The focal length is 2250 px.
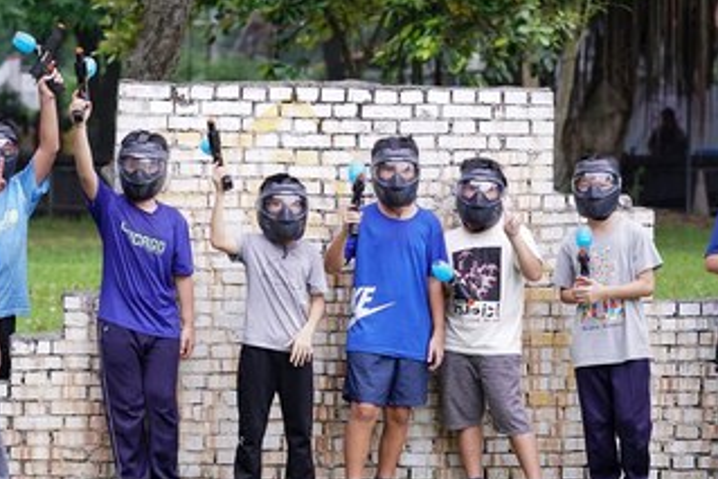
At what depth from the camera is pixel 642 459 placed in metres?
10.7

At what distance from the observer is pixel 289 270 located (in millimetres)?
10619

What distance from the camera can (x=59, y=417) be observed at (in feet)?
35.7

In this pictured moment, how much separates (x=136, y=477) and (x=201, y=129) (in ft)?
5.77

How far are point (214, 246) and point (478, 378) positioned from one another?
1.42 meters

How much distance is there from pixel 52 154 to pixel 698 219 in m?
24.1

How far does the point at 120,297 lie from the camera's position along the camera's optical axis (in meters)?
10.6

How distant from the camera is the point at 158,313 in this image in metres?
10.6

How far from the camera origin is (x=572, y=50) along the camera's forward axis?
27.4 meters

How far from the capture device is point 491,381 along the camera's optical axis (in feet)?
35.6

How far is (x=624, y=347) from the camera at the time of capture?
1070cm

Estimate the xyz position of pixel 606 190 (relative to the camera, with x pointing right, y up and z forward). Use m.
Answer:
(1.16, 0.23, 10.72)

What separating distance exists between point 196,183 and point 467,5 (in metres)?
6.52

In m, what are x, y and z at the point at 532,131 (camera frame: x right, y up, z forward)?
(0.86, 0.54, 11.32)

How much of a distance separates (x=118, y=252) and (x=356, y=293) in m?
1.16

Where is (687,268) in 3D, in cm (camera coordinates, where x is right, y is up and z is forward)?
(354, -31, 2460)

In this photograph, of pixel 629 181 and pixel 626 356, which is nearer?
pixel 626 356

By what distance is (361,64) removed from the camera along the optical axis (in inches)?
877

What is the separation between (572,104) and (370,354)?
75.5ft

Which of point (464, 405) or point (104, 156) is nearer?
point (464, 405)

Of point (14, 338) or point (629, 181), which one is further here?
point (629, 181)
